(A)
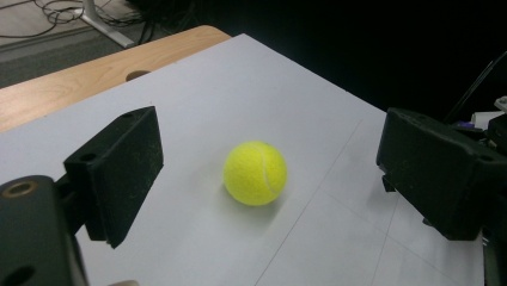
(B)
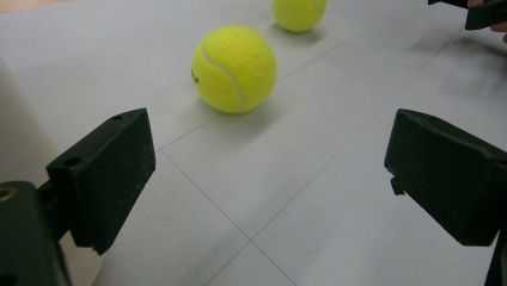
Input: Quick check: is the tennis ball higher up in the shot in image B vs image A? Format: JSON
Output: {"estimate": "yes"}
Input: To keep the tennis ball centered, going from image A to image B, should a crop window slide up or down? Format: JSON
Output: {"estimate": "up"}
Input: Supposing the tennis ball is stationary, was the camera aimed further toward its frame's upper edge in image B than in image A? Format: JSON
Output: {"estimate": "no"}
